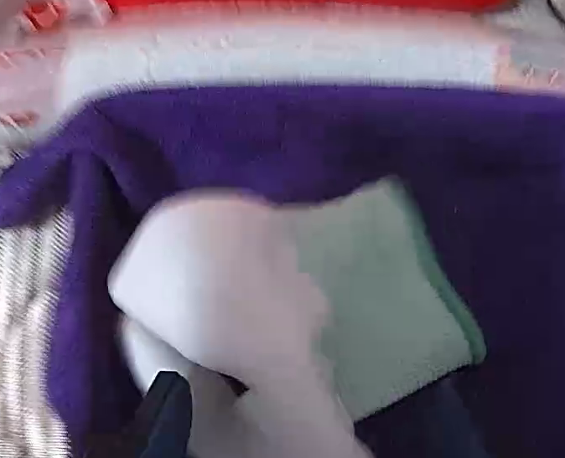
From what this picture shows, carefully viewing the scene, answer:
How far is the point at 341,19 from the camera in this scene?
0.192m

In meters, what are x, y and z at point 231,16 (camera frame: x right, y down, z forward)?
(-0.020, -0.083, 0.188)

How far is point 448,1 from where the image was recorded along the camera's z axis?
243 mm

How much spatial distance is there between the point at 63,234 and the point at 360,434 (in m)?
0.122

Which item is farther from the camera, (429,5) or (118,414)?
(429,5)

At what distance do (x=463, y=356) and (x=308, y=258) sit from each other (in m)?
0.061

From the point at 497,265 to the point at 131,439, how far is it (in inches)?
5.81

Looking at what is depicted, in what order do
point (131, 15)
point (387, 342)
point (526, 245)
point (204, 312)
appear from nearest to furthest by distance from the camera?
point (204, 312) < point (387, 342) < point (526, 245) < point (131, 15)

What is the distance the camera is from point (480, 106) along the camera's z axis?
184 mm

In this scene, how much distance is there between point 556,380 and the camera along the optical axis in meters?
0.161

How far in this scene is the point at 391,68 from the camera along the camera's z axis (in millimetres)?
178

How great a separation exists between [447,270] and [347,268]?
51 mm

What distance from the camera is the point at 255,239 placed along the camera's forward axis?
0.394 feet

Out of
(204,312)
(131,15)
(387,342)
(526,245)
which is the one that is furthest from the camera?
(131,15)

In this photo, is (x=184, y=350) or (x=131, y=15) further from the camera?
(x=131, y=15)

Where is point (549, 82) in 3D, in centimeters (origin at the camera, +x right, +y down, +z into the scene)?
(11.2, -6.3, 19.1)

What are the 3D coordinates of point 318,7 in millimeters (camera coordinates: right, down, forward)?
(17, -109, 238)

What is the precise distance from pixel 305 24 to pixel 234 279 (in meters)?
0.115

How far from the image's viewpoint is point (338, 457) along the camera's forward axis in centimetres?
9.7

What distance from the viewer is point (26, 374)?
149mm

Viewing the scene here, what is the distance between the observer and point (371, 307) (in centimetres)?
14.8

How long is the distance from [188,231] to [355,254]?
5.6 cm

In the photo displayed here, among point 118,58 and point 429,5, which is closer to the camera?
point 118,58
